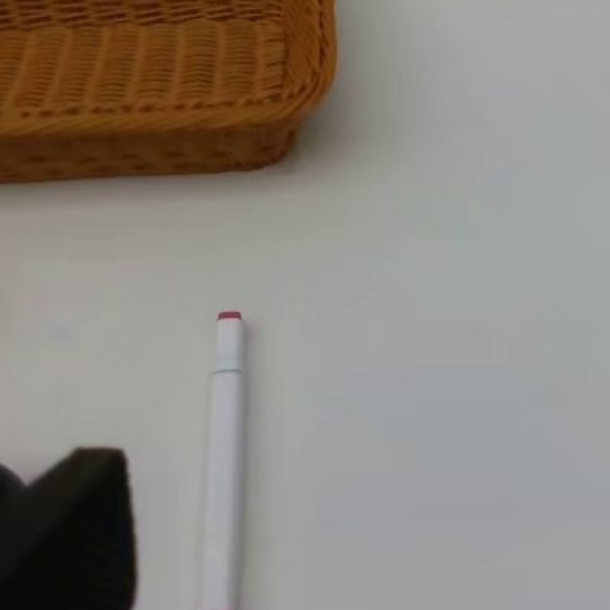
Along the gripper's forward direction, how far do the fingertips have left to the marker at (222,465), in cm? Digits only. 24.2
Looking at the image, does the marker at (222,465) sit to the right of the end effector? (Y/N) N.
